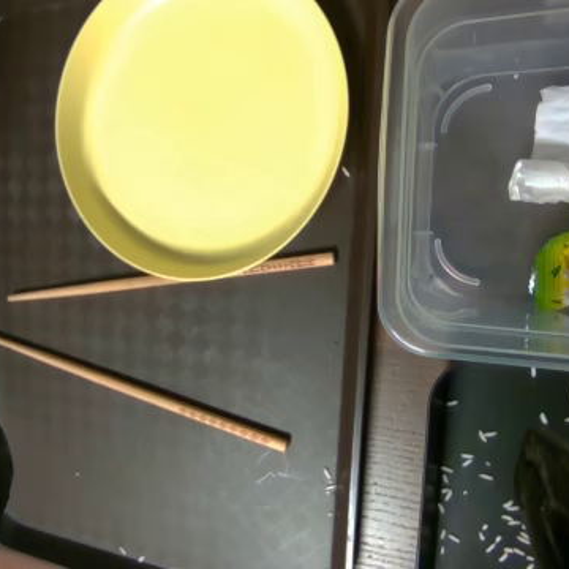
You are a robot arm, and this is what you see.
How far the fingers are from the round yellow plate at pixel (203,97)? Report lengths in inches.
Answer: 10.2
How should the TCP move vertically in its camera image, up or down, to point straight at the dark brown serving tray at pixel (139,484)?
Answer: down
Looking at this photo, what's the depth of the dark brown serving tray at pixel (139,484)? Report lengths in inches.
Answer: 13.9
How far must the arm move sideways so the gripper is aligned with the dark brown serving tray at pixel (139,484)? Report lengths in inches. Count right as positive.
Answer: -3.2
